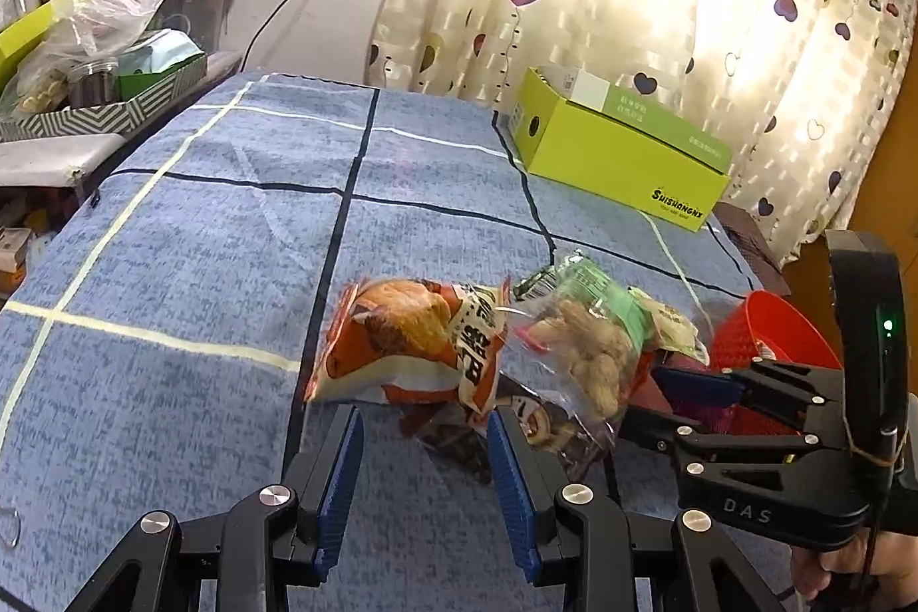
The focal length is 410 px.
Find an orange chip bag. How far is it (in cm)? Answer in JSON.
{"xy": [403, 342], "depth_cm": 16.7}
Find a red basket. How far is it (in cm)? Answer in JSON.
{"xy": [765, 318], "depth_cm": 30.8}
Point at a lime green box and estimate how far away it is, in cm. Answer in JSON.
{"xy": [584, 132], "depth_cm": 38.1}
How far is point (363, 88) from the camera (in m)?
0.497
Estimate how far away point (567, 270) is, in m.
0.176
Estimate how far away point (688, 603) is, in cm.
4.5
